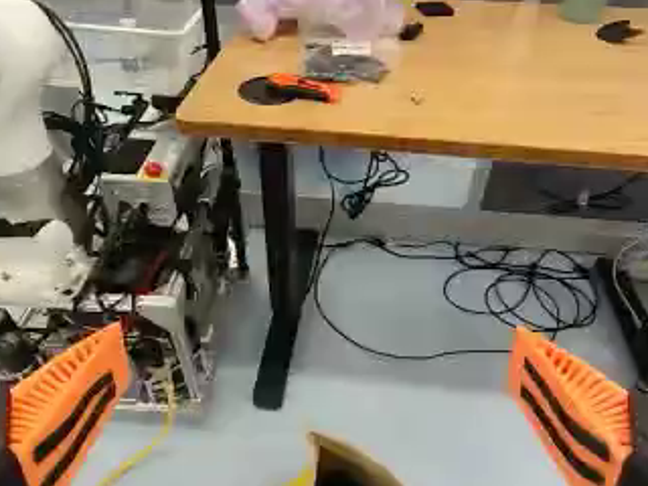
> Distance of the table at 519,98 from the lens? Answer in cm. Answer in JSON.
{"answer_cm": 68.7}
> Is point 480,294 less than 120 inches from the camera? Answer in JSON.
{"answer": true}
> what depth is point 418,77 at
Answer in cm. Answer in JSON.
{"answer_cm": 73.4}
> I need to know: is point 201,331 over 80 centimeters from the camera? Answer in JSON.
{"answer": true}
